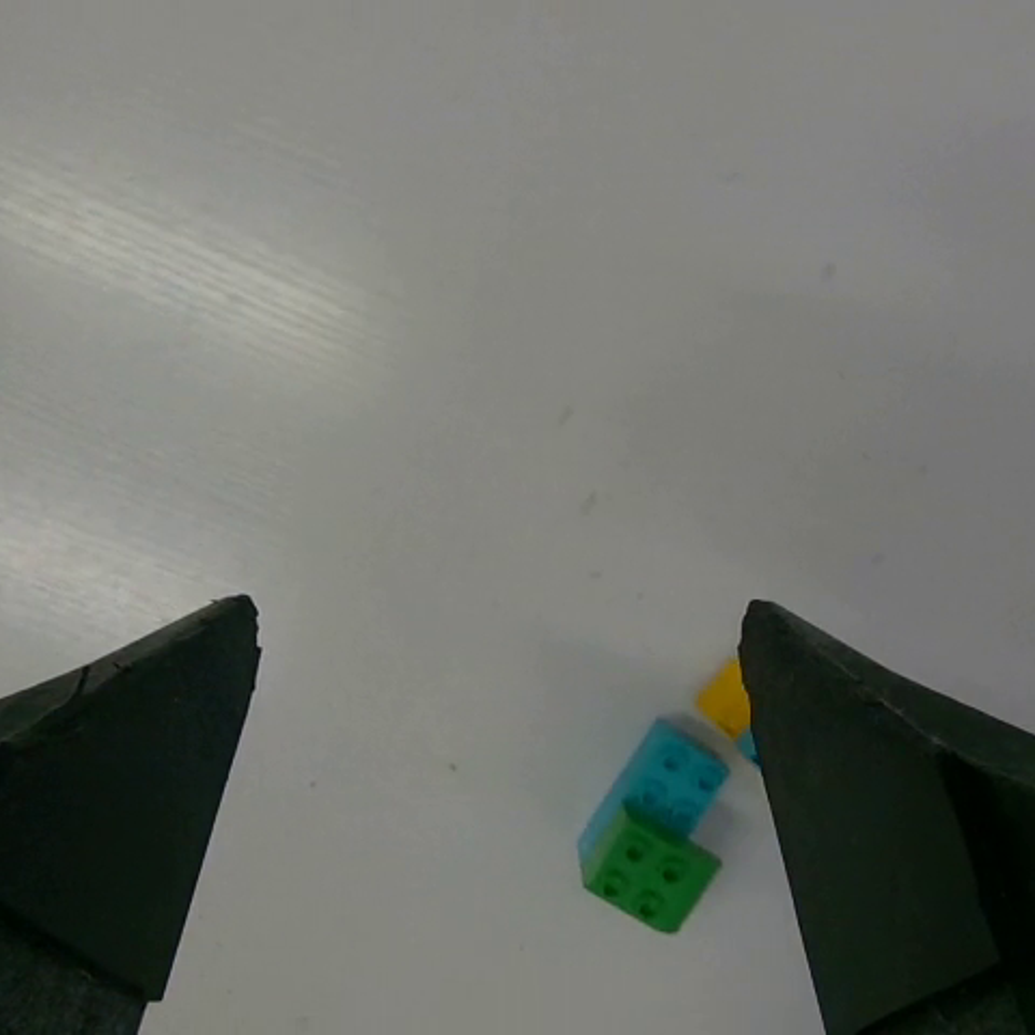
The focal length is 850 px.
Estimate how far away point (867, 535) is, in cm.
34.5
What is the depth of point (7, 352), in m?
0.336
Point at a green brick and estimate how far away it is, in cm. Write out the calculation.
Pixel: (645, 872)
Edge pixels: (597, 840), (697, 900)
Size in the image = sqrt((697 - 597)**2 + (900 - 840)**2) = 117 px
Physical size ~ 4.3 cm
Depth = focal length * physical size / size in the image = 850 * 4.3 / 117 = 31.2 cm
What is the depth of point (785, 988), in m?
0.361
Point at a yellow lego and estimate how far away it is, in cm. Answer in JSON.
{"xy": [721, 701], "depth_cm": 33.8}
